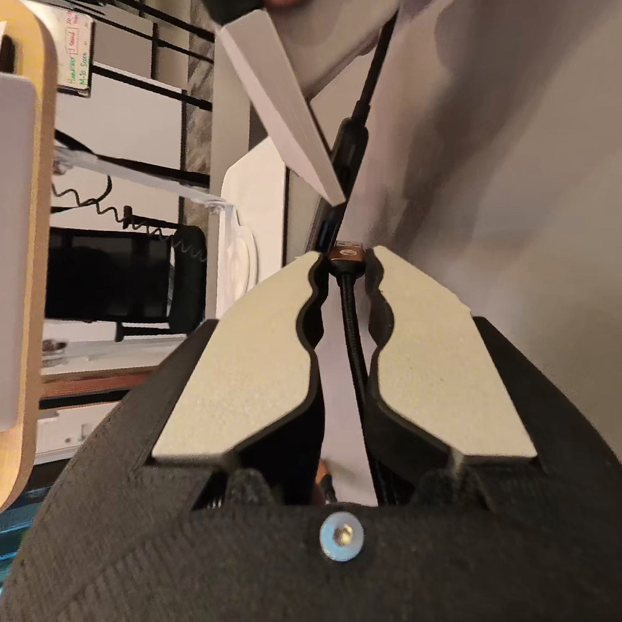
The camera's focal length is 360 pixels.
range the dark monitor at column 108, row 273 to the blue port at column 324, row 226 (metres): 2.04
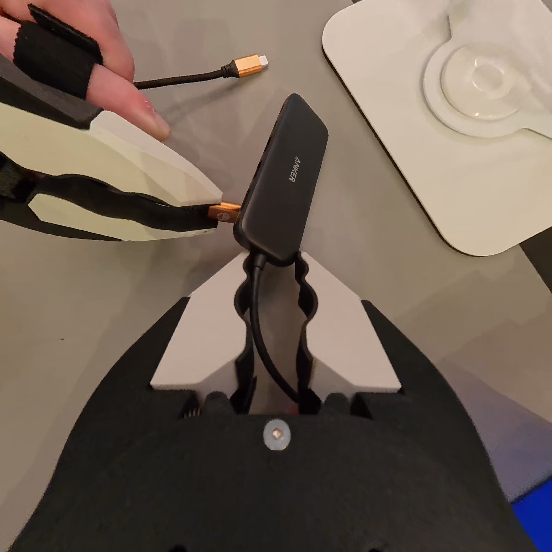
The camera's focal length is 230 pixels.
range the copper plug at column 224, row 210 to the white tray at column 391, row 148 (metres): 0.14
